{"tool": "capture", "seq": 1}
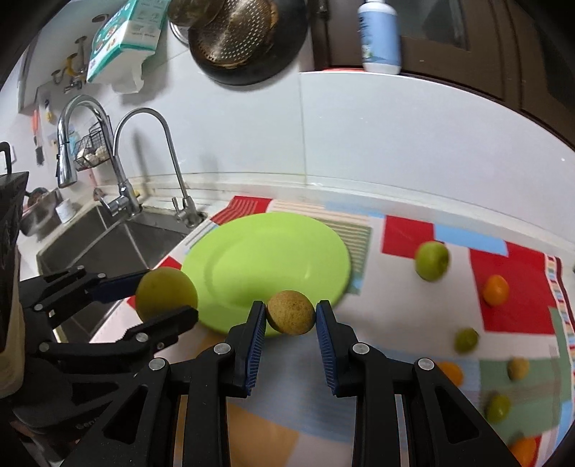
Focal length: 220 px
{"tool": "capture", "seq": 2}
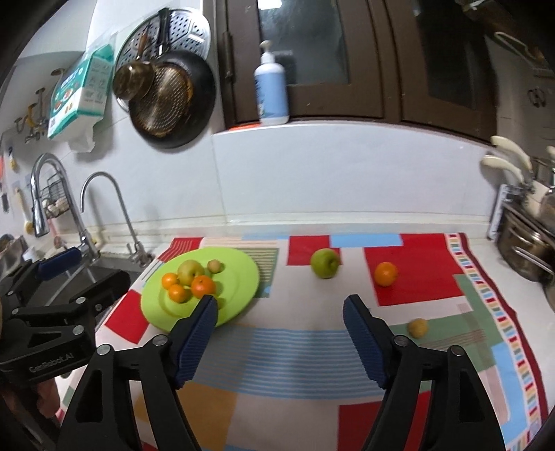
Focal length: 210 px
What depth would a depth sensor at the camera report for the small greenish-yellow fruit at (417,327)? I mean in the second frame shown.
Depth: 22 cm.
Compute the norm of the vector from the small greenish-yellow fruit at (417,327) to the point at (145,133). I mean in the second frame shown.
I'd say 61 cm.
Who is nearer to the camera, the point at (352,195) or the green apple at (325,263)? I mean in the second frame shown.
The green apple at (325,263) sits closer.
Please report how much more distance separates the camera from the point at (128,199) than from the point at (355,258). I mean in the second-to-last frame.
20 cm farther.
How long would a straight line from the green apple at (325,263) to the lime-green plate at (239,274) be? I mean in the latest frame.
Roughly 15 cm in a straight line.
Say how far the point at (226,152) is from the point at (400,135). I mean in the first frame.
The distance is about 33 cm.
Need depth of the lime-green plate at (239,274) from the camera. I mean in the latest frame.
The camera is 37 cm from the lime-green plate at (239,274).
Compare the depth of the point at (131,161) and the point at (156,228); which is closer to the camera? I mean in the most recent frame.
The point at (131,161) is nearer the lens.
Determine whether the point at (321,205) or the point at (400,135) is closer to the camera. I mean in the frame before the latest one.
the point at (400,135)
